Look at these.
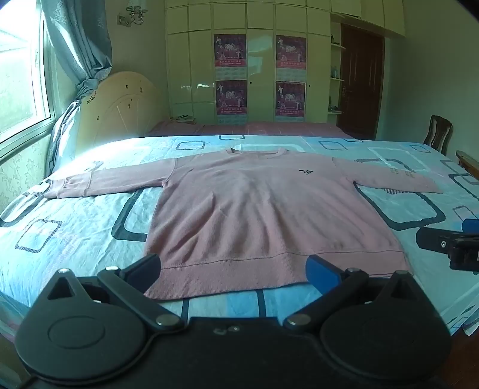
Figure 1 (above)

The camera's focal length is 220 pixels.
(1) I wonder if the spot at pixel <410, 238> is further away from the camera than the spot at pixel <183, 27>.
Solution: no
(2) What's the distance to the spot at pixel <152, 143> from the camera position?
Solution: 0.85 m
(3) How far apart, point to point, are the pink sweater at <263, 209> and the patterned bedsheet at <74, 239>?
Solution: 0.40 m
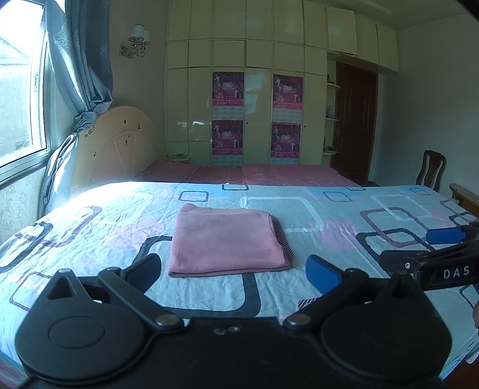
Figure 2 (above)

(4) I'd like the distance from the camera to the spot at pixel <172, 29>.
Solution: 2.08 m
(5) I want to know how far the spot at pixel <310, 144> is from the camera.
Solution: 2.79 m
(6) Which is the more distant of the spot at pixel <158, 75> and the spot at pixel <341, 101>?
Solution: the spot at pixel <341, 101>
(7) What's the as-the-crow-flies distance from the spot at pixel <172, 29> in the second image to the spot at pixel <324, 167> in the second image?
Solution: 2.50 m
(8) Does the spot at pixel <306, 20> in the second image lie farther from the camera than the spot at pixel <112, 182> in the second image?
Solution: yes
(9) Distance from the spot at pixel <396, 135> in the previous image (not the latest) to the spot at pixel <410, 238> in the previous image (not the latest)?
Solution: 3.40 m
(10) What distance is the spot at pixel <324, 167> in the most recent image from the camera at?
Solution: 2.26 m
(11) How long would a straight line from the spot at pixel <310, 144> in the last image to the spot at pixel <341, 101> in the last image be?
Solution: 1.05 m
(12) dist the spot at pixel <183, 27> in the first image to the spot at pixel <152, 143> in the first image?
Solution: 2.25 m
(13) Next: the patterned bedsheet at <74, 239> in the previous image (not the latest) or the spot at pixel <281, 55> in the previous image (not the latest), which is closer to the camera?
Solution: the patterned bedsheet at <74, 239> in the previous image (not the latest)
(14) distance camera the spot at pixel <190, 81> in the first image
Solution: 2.46 m
